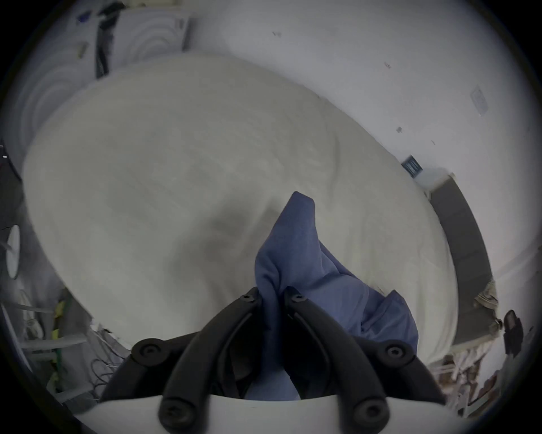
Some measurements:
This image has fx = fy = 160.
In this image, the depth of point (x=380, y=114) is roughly 742 millimetres.
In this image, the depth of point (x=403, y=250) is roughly 361 millimetres.
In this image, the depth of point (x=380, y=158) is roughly 615 millimetres.
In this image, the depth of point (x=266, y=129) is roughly 319 millimetres.
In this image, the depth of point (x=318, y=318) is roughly 67 millimetres.
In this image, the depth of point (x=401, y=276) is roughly 310 millimetres.
